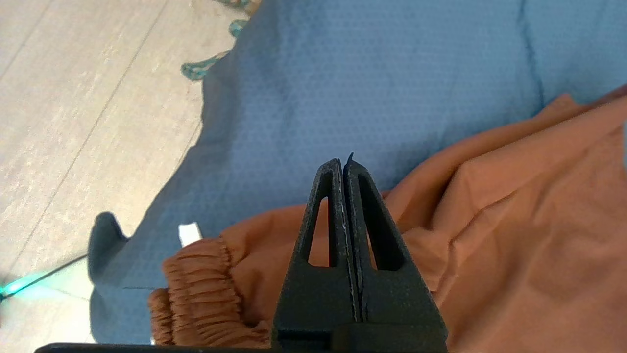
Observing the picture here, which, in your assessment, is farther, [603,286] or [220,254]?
[603,286]

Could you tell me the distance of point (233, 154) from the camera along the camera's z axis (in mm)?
245

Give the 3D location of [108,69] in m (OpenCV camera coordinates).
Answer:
(-0.464, -0.260, 0.725)

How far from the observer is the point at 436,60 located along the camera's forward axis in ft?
0.932

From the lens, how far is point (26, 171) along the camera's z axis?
2.237 feet

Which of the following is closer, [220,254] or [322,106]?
[220,254]

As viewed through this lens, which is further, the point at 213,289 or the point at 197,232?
the point at 197,232

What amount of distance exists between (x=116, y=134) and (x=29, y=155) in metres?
0.174

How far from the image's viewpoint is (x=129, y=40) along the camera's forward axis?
2.426ft

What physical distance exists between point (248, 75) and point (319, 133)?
76mm

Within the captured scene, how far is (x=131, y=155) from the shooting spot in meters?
0.745

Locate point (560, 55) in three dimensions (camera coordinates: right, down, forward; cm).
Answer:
(26.5, -13.5, 32.8)

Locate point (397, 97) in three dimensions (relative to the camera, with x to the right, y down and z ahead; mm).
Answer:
(76, -74, 272)

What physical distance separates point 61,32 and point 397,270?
911mm

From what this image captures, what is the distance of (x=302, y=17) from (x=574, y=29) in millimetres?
302

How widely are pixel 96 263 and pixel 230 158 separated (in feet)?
0.542

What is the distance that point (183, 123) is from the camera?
0.781m

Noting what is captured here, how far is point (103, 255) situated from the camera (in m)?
0.300

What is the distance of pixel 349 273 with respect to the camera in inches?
3.06

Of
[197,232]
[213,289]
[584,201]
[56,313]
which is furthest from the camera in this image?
[56,313]

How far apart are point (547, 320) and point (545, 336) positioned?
0.014 m

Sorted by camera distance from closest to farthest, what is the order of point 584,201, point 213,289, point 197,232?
point 213,289
point 197,232
point 584,201

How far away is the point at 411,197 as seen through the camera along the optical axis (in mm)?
253
